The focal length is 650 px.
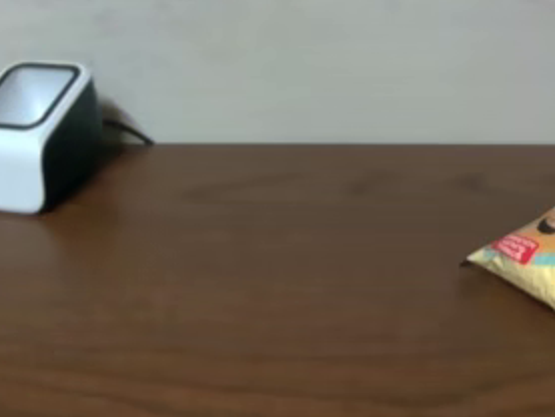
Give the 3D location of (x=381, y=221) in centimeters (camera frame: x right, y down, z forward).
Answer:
(7.9, 1.0, 48.8)

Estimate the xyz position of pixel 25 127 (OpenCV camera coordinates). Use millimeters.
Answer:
(-191, -61, 505)

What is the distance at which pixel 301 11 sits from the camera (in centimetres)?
56.2

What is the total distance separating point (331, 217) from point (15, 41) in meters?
0.339

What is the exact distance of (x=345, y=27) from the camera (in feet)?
1.847

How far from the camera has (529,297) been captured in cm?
39.9

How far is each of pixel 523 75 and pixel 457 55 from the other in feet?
0.200

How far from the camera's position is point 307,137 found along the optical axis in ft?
2.017

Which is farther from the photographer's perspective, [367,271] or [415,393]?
[367,271]

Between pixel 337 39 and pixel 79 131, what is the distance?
0.231m

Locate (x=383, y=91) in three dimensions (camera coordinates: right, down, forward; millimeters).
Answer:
(96, -104, 585)

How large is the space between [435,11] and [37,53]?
35.7 cm

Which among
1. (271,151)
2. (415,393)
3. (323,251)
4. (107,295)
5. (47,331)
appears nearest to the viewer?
(415,393)

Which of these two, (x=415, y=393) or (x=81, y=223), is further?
(x=81, y=223)

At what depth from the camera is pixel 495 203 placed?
50.4 centimetres

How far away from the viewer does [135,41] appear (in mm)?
592

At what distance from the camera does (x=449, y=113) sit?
0.586 m

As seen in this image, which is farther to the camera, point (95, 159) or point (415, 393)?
point (95, 159)

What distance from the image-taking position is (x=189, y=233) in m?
0.486

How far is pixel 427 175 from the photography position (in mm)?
552

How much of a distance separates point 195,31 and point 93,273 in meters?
0.247

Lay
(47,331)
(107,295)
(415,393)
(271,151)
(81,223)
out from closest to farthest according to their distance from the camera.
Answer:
(415,393) → (47,331) → (107,295) → (81,223) → (271,151)

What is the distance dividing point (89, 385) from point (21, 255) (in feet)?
0.519
